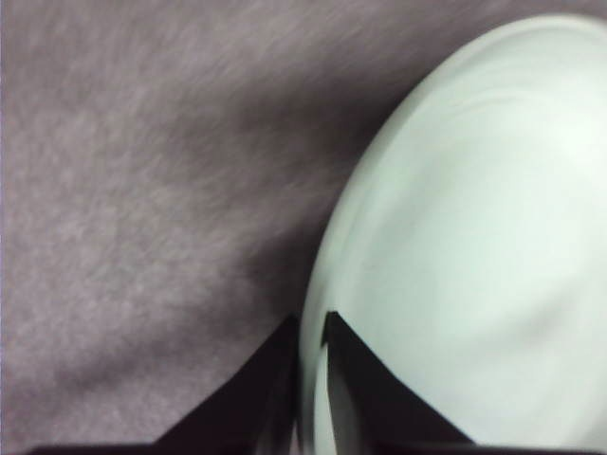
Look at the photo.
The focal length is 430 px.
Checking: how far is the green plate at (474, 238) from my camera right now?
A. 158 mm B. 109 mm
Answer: A
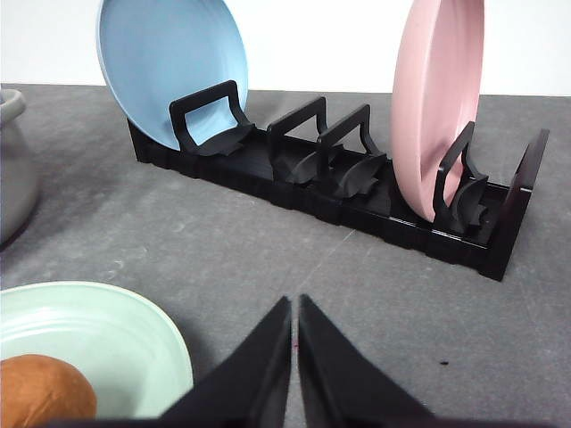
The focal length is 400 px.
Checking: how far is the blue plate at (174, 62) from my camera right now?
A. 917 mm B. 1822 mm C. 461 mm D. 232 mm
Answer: C
